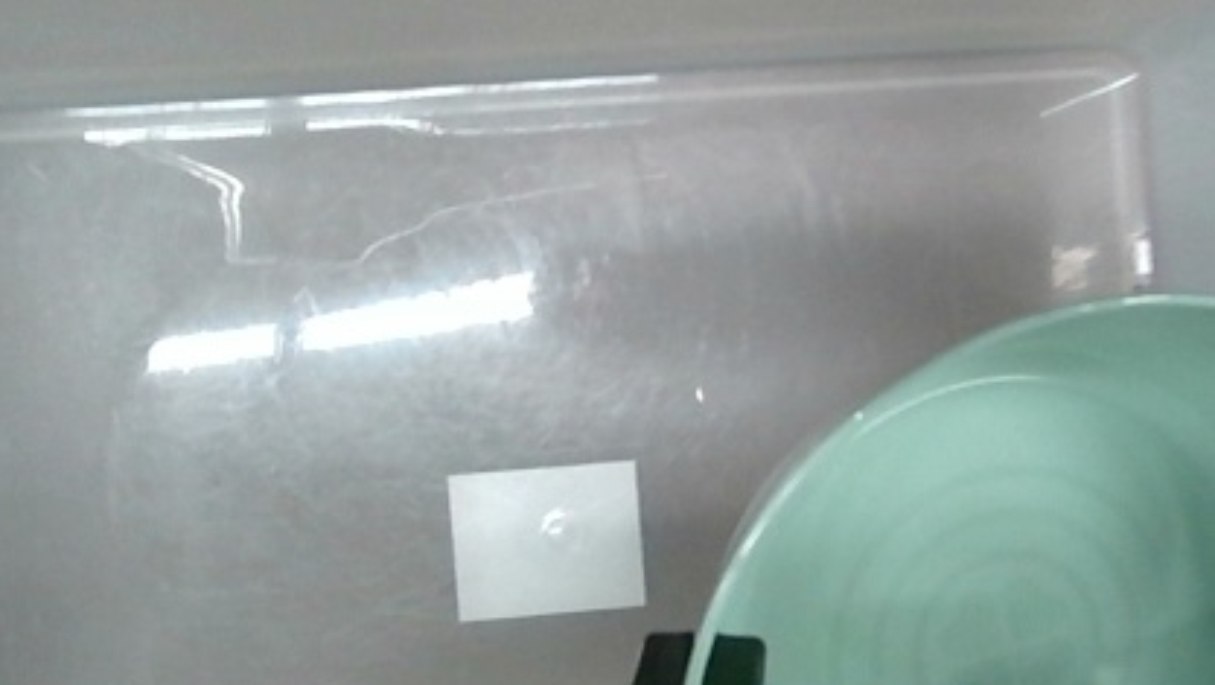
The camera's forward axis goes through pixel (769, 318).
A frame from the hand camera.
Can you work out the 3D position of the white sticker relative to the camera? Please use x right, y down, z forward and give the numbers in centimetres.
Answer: (-5.5, 5.5, 27.8)
